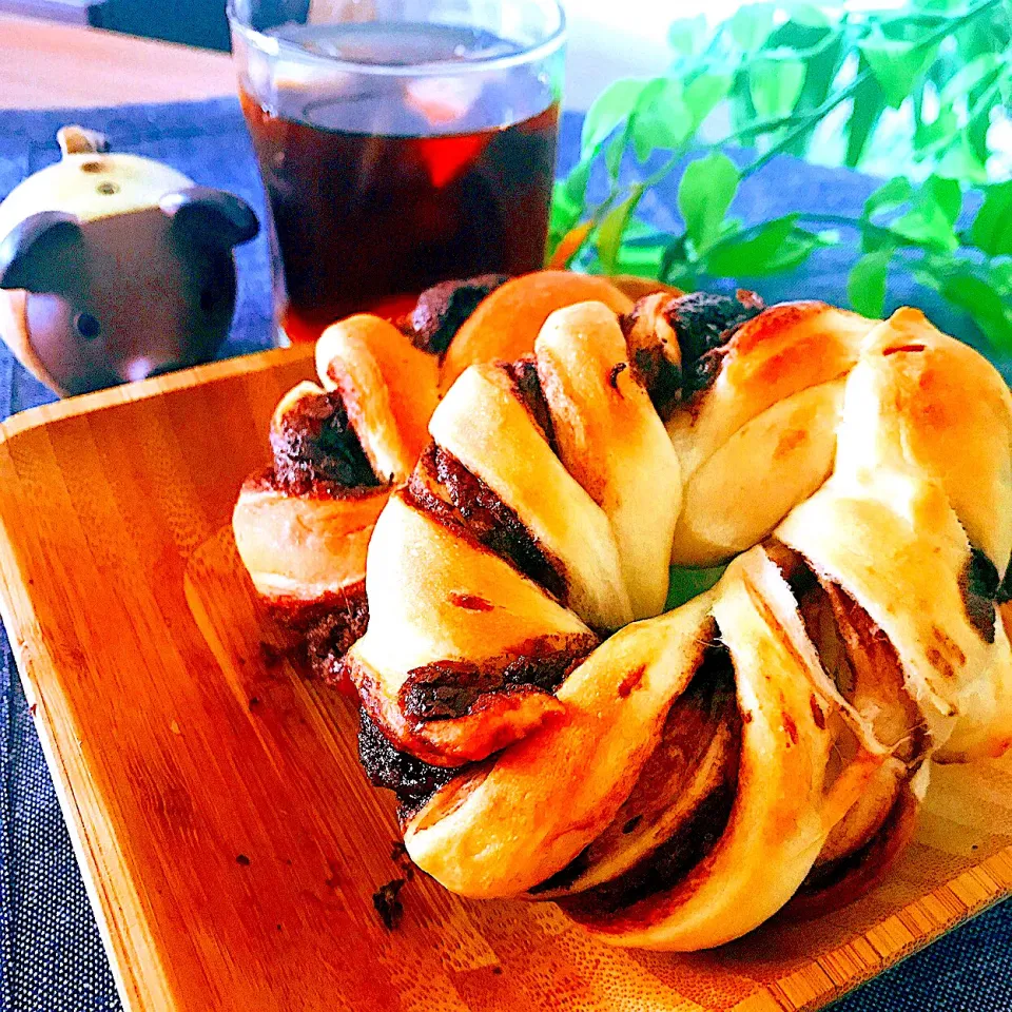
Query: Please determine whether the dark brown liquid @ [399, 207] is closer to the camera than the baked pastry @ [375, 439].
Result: no
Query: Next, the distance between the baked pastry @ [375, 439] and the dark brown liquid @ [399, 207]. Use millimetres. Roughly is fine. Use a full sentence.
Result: As the crow flies, the baked pastry @ [375, 439] to the dark brown liquid @ [399, 207] is 89 millimetres.
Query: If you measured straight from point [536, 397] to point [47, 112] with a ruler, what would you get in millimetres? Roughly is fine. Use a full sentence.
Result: The distance separating point [536, 397] and point [47, 112] is roughly 271 millimetres.
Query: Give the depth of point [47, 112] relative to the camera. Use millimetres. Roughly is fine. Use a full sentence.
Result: Point [47, 112] has a depth from the camera of 514 millimetres.
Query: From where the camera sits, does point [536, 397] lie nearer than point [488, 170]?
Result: yes
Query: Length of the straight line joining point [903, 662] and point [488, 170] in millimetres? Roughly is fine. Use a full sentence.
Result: Point [488, 170] lies at a distance from point [903, 662] of about 176 millimetres.
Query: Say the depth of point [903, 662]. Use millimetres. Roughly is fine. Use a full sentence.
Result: The photo places point [903, 662] at a depth of 284 millimetres.
